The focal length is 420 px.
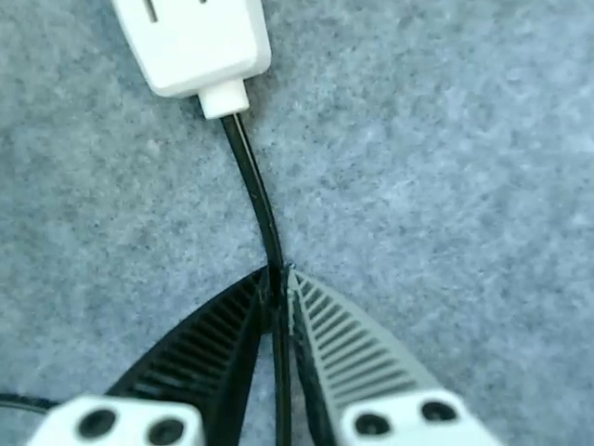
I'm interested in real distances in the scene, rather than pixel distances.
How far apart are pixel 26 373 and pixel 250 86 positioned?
4.38 inches

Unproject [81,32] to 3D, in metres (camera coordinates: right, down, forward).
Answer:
(-0.053, -0.047, 0.104)

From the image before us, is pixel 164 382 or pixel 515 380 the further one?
pixel 515 380

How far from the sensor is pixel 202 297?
119 millimetres

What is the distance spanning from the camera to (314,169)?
0.107 meters

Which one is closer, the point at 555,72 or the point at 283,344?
the point at 555,72

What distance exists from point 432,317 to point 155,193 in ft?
0.268

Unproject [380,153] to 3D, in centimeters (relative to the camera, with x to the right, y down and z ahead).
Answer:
(2.1, -1.7, 10.4)

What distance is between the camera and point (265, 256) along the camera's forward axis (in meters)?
0.114

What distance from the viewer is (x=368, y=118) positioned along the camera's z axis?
10.3 cm

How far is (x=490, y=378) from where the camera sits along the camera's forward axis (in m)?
0.116

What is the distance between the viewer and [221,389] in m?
0.085

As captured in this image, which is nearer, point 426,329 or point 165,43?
point 165,43

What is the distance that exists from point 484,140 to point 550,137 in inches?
0.59

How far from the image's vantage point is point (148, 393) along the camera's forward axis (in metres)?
0.083

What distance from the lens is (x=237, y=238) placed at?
0.113 metres

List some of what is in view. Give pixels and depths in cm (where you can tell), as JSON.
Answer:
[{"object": "white socket", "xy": [194, 42], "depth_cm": 9.2}, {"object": "thin black cord", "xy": [251, 185]}]
